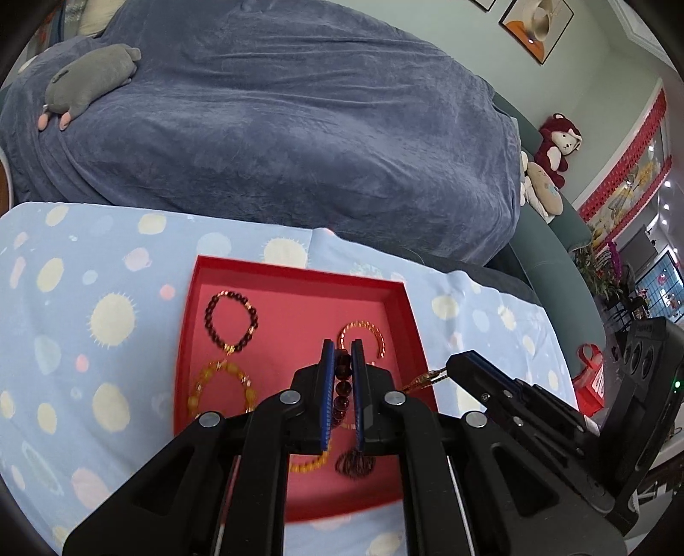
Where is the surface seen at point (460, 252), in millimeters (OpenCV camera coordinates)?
(520, -114, 1082)

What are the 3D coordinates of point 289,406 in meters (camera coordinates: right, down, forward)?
(-0.017, 0.040, 0.074)

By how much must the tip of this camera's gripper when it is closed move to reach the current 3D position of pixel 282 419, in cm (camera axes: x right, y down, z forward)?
(-1.8, 0.8, -6.1)

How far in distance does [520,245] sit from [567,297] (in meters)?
0.350

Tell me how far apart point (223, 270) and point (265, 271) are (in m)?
0.045

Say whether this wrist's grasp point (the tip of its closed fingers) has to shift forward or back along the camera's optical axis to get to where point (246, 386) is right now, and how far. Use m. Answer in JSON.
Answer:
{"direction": "forward", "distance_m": 0.094}

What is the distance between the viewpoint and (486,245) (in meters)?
1.074

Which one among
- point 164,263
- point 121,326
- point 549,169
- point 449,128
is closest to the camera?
point 121,326

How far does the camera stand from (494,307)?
461 millimetres

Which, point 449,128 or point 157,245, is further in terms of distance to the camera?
point 449,128

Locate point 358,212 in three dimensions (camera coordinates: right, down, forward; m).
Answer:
(0.050, -0.213, 0.836)

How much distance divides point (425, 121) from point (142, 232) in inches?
44.31

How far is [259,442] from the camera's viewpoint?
0.058 m

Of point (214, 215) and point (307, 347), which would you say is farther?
point (214, 215)

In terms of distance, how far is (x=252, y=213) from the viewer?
0.759 metres

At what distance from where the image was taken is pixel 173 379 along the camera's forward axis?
0.654 feet

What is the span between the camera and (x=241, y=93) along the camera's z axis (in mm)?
720

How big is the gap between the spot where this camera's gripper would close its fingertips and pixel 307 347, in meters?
0.156

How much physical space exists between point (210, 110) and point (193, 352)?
72.9 cm

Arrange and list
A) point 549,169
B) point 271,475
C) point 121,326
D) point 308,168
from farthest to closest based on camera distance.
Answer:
point 549,169
point 308,168
point 121,326
point 271,475

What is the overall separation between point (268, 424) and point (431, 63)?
4.916ft

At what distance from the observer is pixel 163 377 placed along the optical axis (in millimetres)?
196

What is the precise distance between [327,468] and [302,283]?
0.200m

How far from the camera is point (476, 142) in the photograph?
1038 mm

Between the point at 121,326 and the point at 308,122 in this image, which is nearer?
the point at 121,326

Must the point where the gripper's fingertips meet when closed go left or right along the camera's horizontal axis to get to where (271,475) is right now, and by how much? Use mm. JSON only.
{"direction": "left", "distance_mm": 17}

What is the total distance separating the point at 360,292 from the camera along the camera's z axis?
32.6 centimetres
